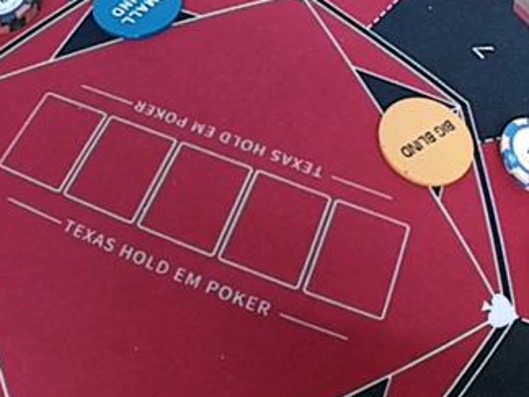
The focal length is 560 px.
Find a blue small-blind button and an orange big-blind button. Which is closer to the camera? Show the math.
Blue small-blind button: pixel (137, 5), depth: about 28.8 cm
Orange big-blind button: pixel (423, 142), depth: about 25.5 cm
Comparison: 25.5 < 28.8
Closer to the camera: orange big-blind button
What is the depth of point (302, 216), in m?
0.24
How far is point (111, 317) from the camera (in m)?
0.21
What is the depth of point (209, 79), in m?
0.27
